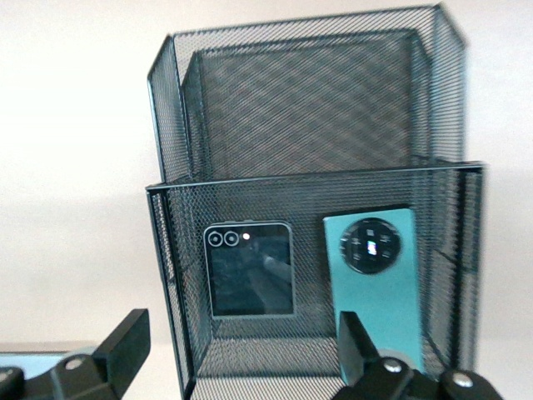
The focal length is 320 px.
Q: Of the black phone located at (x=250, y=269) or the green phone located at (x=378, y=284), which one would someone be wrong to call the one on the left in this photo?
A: the green phone
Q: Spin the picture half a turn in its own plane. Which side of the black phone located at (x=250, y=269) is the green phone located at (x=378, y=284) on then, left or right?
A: left
